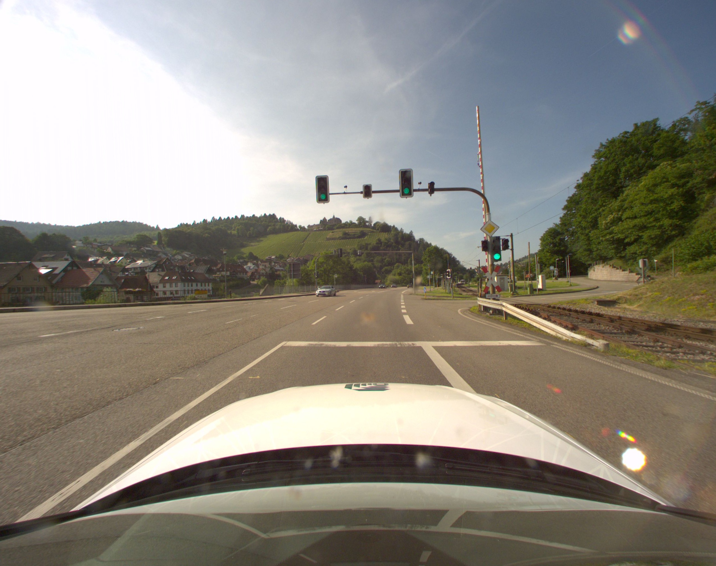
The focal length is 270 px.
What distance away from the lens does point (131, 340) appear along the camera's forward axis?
7.27 metres

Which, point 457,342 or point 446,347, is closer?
point 446,347

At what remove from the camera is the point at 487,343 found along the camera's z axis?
6.79 metres

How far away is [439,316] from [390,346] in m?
7.19

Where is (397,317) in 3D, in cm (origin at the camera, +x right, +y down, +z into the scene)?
(155, 163, 1216)

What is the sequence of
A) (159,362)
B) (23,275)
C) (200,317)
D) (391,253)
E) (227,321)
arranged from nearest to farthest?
(159,362) < (227,321) < (200,317) < (391,253) < (23,275)

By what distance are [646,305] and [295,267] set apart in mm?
37436

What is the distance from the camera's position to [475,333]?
27.3ft

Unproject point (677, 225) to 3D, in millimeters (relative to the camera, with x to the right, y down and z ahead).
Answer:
(48310, -8507, 41204)

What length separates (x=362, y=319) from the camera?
1159 centimetres

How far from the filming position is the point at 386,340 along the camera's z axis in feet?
23.8

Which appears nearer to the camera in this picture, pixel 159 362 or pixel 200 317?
pixel 159 362

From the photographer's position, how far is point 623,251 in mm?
47813

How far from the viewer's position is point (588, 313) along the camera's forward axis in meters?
14.2

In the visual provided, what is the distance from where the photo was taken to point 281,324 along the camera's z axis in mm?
10066

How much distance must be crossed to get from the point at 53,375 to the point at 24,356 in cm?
238

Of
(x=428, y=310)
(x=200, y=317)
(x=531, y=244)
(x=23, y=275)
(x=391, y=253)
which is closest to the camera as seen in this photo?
(x=200, y=317)

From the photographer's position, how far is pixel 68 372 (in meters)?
4.63

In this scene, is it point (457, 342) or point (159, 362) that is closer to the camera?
point (159, 362)

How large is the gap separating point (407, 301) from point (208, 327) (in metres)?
17.6

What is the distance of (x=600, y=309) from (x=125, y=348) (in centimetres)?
2297

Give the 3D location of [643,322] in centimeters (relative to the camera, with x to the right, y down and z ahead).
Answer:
(1168, 167, 1115)

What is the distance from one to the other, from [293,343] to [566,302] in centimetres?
2119
